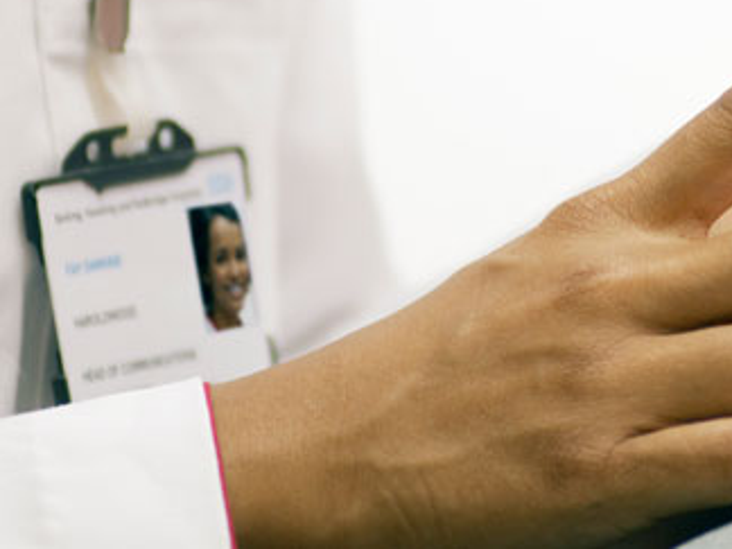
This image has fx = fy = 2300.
Operator: Is the width of the id badge at 147,265 above 60 millimeters? (yes/no)
Robot: Yes.
